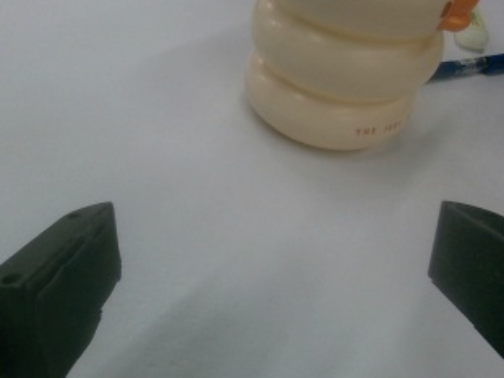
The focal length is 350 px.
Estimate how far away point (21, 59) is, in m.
0.232
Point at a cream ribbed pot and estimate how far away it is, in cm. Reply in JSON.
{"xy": [337, 77], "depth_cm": 16.4}
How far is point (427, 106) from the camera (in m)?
0.249
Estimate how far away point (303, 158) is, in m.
0.199
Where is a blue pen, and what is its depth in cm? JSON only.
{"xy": [482, 67], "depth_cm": 28.4}
